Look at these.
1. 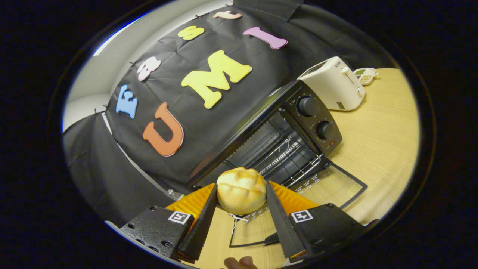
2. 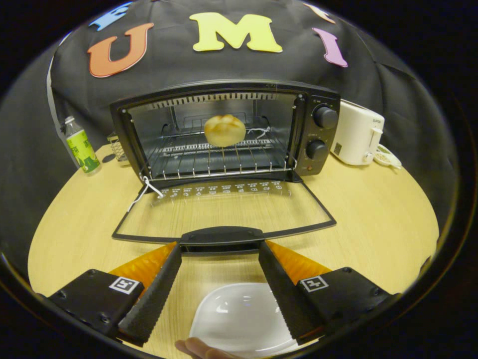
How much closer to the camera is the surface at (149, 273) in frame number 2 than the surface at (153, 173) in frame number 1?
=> 61.1 cm
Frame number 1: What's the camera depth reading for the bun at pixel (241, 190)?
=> ~11.7 cm
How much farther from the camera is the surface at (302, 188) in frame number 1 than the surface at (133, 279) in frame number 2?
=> 15.6 cm
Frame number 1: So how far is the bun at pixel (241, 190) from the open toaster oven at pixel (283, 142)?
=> ~27.9 cm
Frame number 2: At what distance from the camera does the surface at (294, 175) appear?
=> ~27.0 cm
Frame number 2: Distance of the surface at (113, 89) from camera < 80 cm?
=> yep
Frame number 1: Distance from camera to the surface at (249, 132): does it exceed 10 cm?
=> yep
